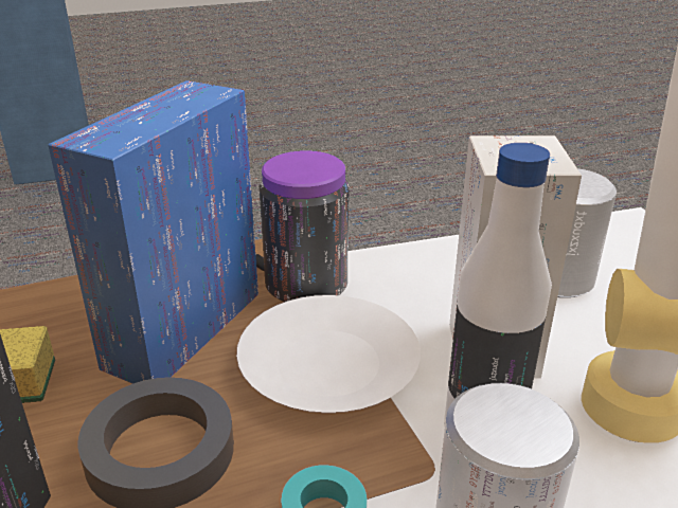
viewer distance to the bottle at pixel (504, 282)	45.7 cm.
the jar at pixel (304, 224)-the box at pixel (160, 225) closer to camera	The box.
viewer distance to the point at (255, 363)	59.5 cm.
the point at (503, 367) depth from viewpoint	48.6 cm.
depth to the point at (338, 153)	255.8 cm.
